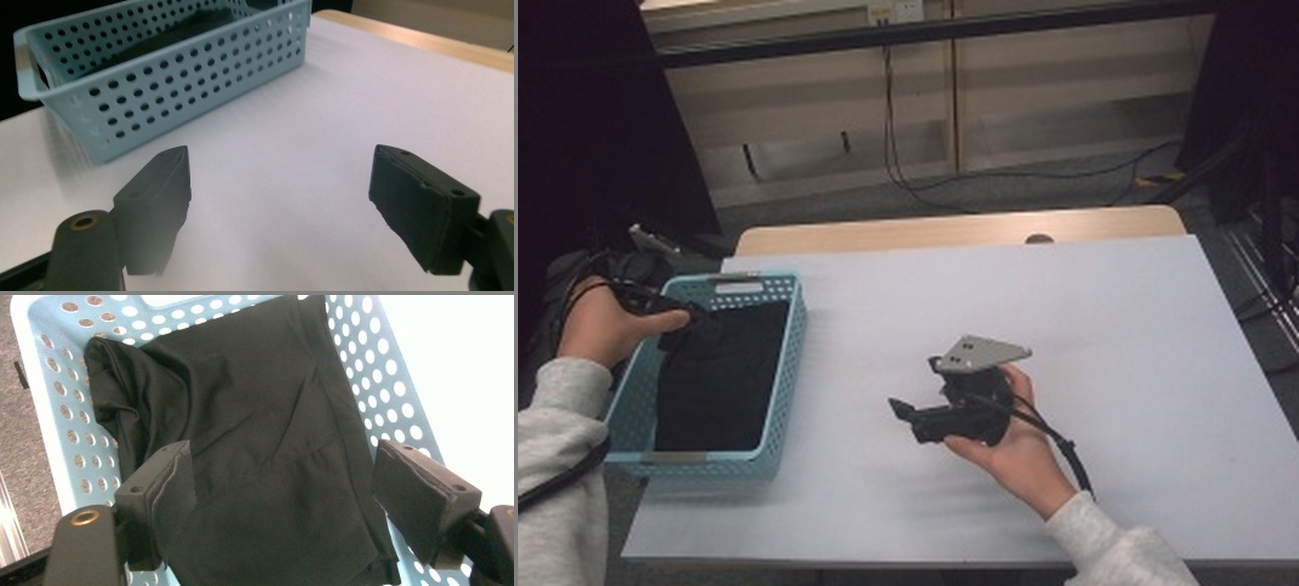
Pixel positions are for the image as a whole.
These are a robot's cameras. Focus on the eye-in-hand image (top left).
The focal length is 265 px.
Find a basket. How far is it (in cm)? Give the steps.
Location: (182, 77)
Endpoints: (41, 101), (305, 33)
Size in the image = √((305 - 41)² + (101 - 33)²) = 273 px
Actual size ≈ 26.7 cm
Distance = focal length × actual size / size in the image = 265 × 26.7 / 273 = 25.9 cm
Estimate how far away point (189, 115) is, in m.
0.277
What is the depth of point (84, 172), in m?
0.245
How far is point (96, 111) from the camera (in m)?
0.214
